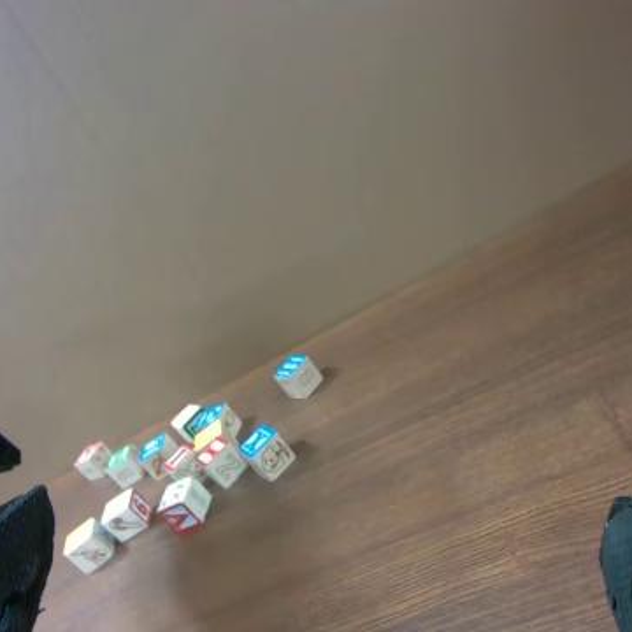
Is the cream cube at (183, 508) closer to the right or left edge of the photo?
left
Which side of the frame should the arm head for if it wants to avoid the cream cube at (183, 508): right or left?
right
